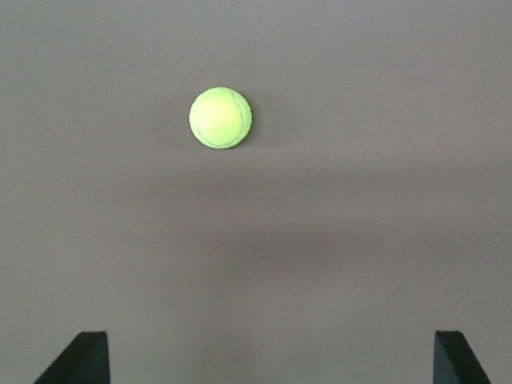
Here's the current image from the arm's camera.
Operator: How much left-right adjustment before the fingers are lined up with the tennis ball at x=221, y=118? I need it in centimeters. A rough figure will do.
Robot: 8 centimeters to the left
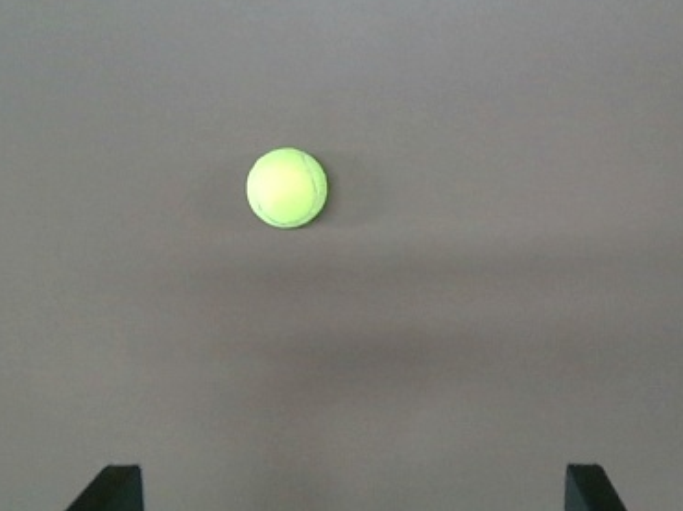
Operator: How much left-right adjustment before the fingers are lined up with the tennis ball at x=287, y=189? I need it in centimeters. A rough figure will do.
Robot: 8 centimeters to the left
